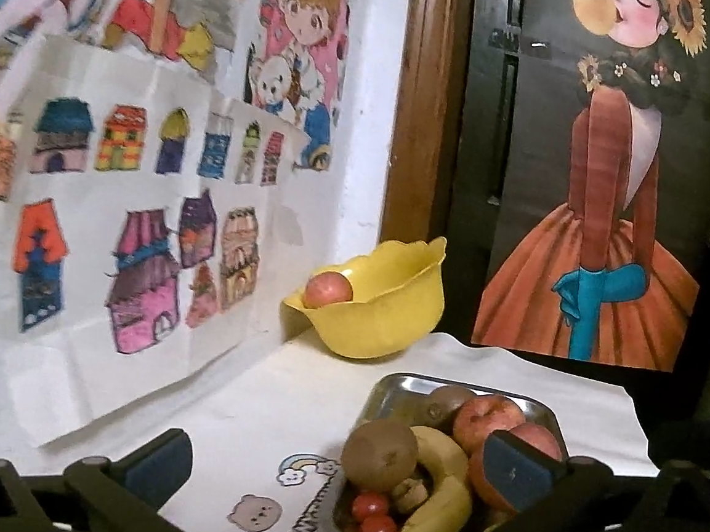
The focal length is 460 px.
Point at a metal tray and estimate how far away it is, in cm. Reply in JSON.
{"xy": [396, 397], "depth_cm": 49.9}
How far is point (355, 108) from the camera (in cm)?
67.6
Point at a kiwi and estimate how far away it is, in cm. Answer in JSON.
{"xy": [380, 449], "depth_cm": 29.6}
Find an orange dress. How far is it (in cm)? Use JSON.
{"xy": [640, 333], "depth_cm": 93.0}
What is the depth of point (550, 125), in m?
0.816
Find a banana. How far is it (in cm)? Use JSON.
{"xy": [438, 452], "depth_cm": 35.5}
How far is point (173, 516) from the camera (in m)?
0.276
